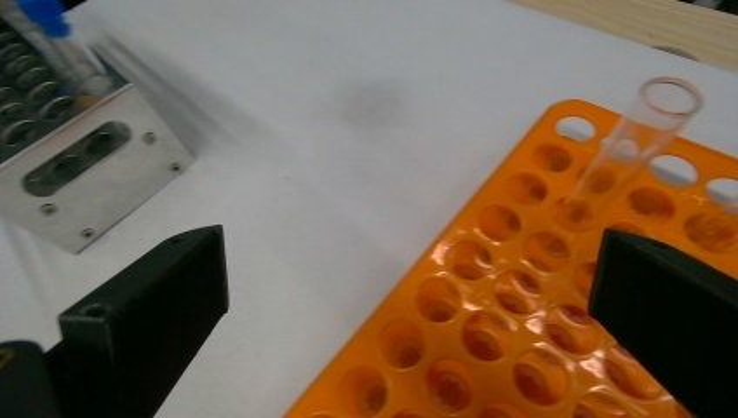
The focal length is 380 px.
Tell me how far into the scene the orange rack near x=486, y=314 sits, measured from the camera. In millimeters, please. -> ~146 mm.
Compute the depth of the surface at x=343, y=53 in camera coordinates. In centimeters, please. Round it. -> ~32 cm.
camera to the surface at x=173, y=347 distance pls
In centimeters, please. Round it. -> ~7 cm.
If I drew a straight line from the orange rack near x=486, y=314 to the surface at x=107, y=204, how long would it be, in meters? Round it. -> ~0.25 m.
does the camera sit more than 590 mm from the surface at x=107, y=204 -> Nope.
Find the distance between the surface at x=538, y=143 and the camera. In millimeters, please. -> ~183 mm.
